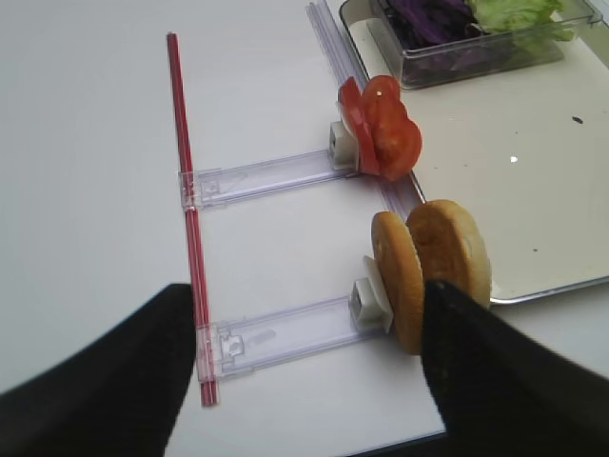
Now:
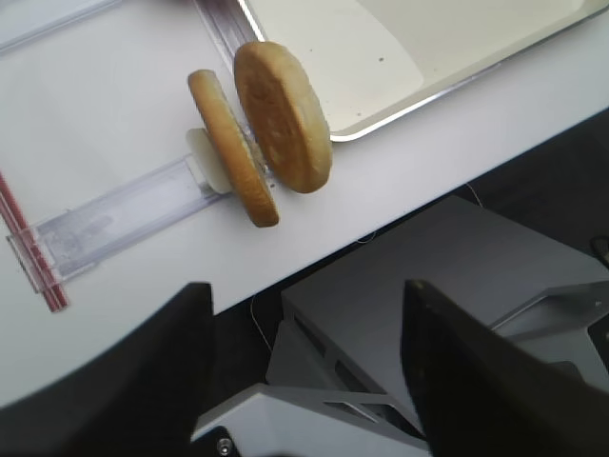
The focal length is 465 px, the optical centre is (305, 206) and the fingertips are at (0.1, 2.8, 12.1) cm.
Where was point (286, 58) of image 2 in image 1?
[458, 207]
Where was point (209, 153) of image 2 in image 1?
[377, 279]
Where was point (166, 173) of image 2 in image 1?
[330, 305]
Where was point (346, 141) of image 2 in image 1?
[500, 304]
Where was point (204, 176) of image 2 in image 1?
[372, 295]
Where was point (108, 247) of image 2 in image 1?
[266, 358]
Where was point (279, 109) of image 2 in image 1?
[446, 247]
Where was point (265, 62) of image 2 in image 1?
[440, 208]
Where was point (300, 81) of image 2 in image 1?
[468, 222]
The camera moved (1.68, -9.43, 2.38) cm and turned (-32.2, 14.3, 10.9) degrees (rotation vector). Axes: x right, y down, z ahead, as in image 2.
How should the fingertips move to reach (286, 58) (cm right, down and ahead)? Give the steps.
Same point in image 1: (458, 207)
Lens distortion: small
With the camera's turn undone = (458, 207) rotated by (32.2, -14.3, -10.9) degrees = (321, -101)
Parallax in y = -101 - 58 = -159 px
Pixels from centre = -101 - 206 = -307 px
Depth = (focal length × move down - pixels from centre × move ahead) / parallax = (465 × (-9.43) - (-307) × 2.38) / (-159) = (-4384.95 - (-730.66)) / (-159) = -3654.29 / (-159) = 23.0 cm
Right of the camera = (x - centre x) × depth / focal length = (286 - 305) × 23.0 / 465 = -0.9 cm
Down from the camera = (y - centre y) × depth / focal length = (58 - 206) × 23.0 / 465 = -7.3 cm
Offset = (right, down, depth) - fingertips = (-0.9, -7.3, 23.0) - (0.1, 2.8, 12.1) = (-1.0, -10.1, 10.9) cm
Would the fingertips close on that exact spot? no
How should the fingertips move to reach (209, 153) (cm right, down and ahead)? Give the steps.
Same point in image 1: (377, 279)
Lens distortion: small
With the camera's turn undone = (377, 279) rotated by (32.2, -14.3, -10.9) degrees = (245, 2)
Parallax in y = 2 - 153 = -151 px
Pixels from centre = 2 - 206 = -204 px
Depth = (focal length × move down - pixels from centre × move ahead) / parallax = (465 × (-9.43) - (-204) × 2.38) / (-151) = (-4384.95 - (-485.52)) / (-151) = -3899.43 / (-151) = 25.8 cm
Right of the camera = (x - centre x) × depth / focal length = (209 - 305) × 25.8 / 465 = -5.3 cm
Down from the camera = (y - centre y) × depth / focal length = (153 - 206) × 25.8 / 465 = -2.9 cm
Offset = (right, down, depth) - fingertips = (-5.3, -2.9, 25.8) - (0.1, 2.8, 12.1) = (-5.4, -5.7, 13.7) cm
Would the fingertips close on that exact spot? no
